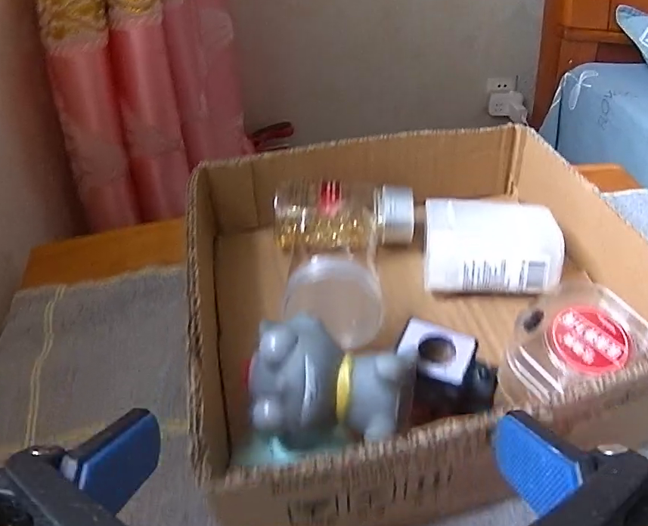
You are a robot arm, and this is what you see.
Prompt: Depth-wise, the spot at (243, 74) or the spot at (313, 491): which comes first?
Response: spot at (313, 491)

Prompt: Depth-wise, the spot at (523, 190) or the spot at (500, 208): which comes first?
Response: spot at (500, 208)

Prompt: Depth-wise, the spot at (558, 211) or the spot at (372, 283): which comes first?
Response: spot at (372, 283)

